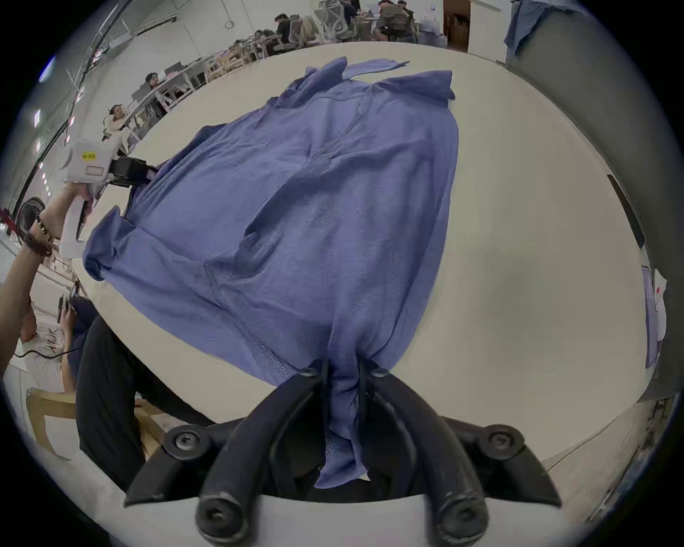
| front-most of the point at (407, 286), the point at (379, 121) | The point at (407, 286) |
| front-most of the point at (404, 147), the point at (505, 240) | The point at (505, 240) |
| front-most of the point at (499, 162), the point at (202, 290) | The point at (499, 162) |
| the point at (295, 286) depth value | 17.7 cm |
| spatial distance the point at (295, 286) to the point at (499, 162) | 24.8 cm |
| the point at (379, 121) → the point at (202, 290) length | 32.0 cm |
